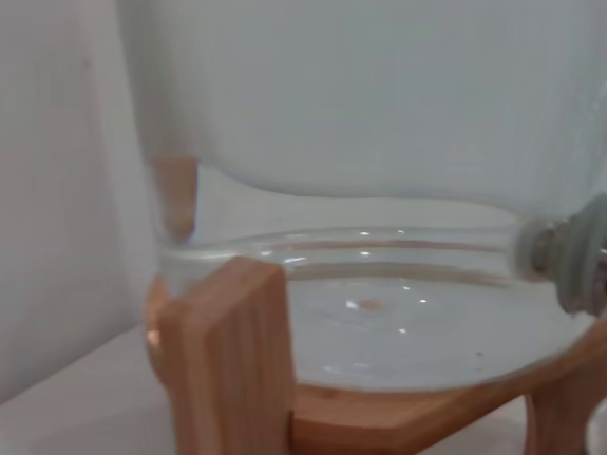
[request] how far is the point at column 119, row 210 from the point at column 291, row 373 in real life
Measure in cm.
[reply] approximately 27.0 centimetres
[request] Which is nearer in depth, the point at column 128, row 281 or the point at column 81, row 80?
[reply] the point at column 81, row 80
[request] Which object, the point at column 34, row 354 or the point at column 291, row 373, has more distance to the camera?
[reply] the point at column 34, row 354
